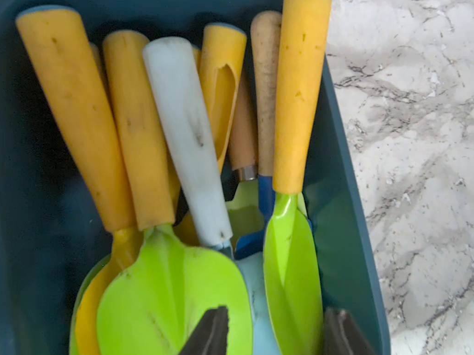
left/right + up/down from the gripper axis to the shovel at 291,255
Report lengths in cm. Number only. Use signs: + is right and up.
+0.9, -4.2

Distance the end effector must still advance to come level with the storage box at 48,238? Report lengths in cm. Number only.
5.6

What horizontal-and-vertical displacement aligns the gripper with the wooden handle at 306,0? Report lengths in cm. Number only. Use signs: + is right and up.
+1.6, +8.0

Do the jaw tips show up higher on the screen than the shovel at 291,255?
no

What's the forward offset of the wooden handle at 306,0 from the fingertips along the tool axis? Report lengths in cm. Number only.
10.5

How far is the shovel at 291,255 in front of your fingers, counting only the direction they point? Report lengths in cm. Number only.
6.9

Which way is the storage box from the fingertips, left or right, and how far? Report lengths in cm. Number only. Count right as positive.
-11.2

